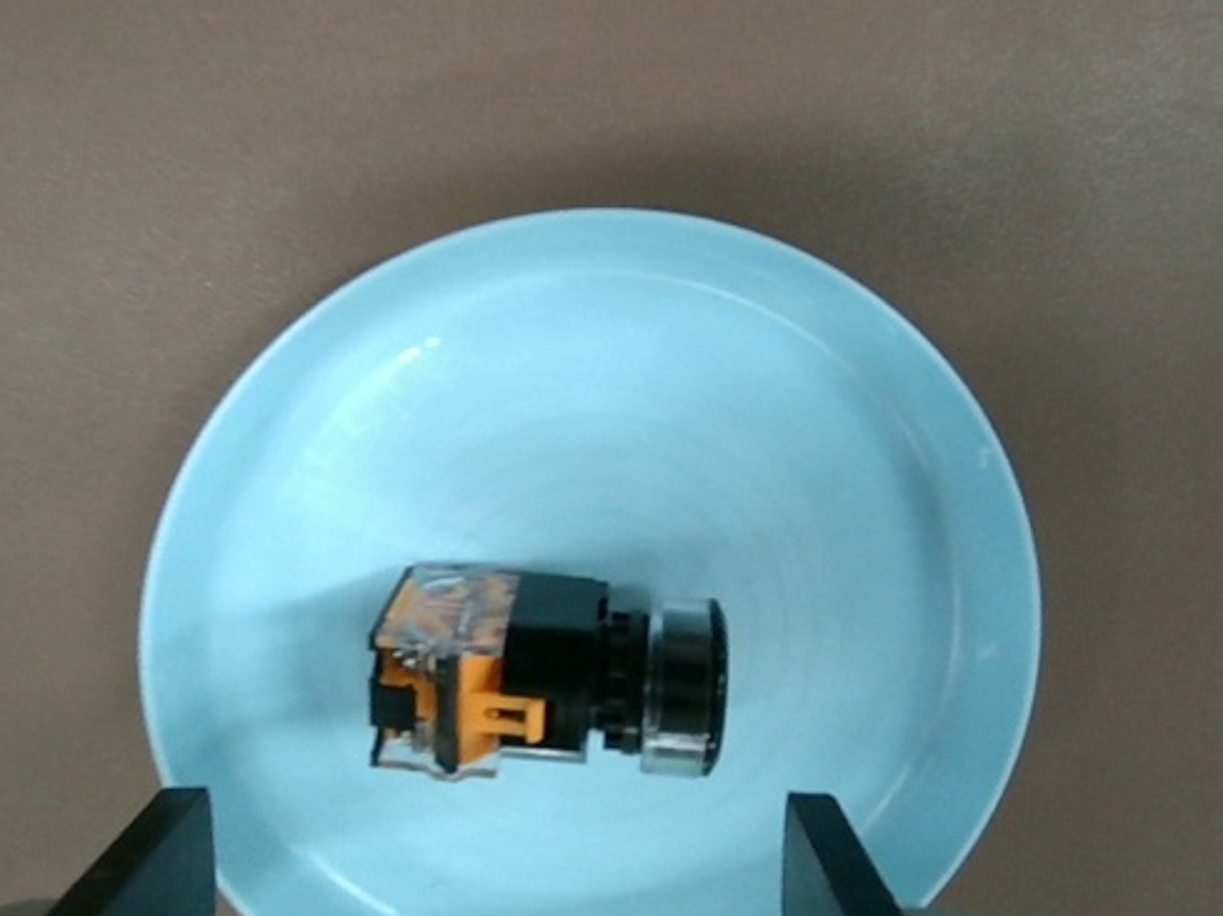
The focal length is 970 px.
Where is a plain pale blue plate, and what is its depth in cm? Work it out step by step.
Location: (664, 404)
Edges: (234, 905), (938, 356)
Apparent size = √((938 − 234)² + (905 − 356)²) = 893 px
Physical size ≈ 18.4 cm
Distance = focal length × physical size ÷ apparent size = 970 × 18.4 ÷ 893 = 20.0 cm
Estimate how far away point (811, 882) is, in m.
0.132
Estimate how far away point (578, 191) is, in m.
0.198
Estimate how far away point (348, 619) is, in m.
0.209
